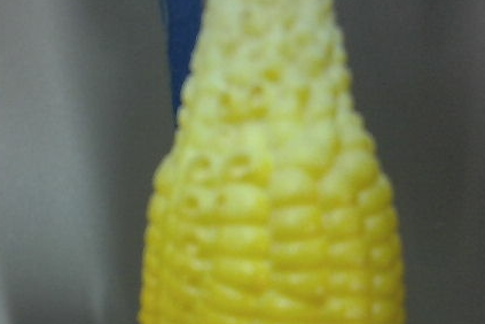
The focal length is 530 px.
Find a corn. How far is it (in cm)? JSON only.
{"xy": [276, 286], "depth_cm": 8.9}
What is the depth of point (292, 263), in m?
0.088
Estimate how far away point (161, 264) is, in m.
0.098
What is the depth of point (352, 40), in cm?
13.3
